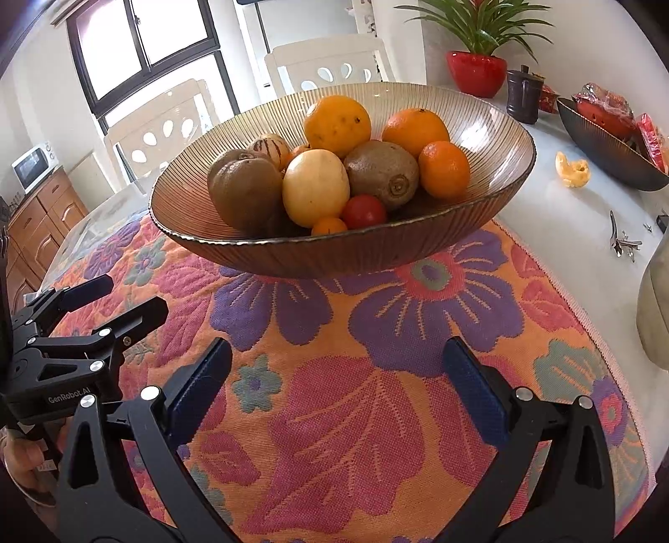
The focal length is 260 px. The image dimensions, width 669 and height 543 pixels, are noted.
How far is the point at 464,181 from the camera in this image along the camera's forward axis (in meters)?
0.151

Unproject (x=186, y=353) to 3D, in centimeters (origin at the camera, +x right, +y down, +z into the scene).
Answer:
(-9.3, 5.3, 13.7)

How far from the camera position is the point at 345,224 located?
0.520 feet

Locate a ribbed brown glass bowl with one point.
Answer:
(334, 255)

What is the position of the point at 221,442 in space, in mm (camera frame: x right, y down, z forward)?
(-56, 87, 98)

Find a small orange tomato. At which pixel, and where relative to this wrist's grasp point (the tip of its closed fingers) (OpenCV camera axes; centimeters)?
[328,225], offset (-0.5, -6.2, 2.4)

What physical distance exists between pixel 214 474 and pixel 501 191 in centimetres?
17.4

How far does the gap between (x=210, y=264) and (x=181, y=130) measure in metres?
0.650

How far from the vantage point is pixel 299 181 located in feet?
0.502

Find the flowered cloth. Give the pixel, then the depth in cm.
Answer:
(334, 401), 10.8 cm

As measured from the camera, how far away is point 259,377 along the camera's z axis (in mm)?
121

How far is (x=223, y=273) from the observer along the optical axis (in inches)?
6.82

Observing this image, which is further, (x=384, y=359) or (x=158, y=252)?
(x=158, y=252)

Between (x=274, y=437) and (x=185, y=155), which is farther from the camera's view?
(x=185, y=155)

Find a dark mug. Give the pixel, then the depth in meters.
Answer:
[524,97], 0.283 meters

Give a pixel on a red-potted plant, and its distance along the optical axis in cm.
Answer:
(477, 67), 38.0 cm

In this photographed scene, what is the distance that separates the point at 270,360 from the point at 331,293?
5.1cm

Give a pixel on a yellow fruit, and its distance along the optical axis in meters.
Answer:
[316,187], 0.152 meters

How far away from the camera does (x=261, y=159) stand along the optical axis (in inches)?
6.04

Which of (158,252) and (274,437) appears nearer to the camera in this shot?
(274,437)

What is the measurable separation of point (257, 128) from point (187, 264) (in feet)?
0.532

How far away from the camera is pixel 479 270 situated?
0.137 metres

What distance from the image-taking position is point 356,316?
0.443ft
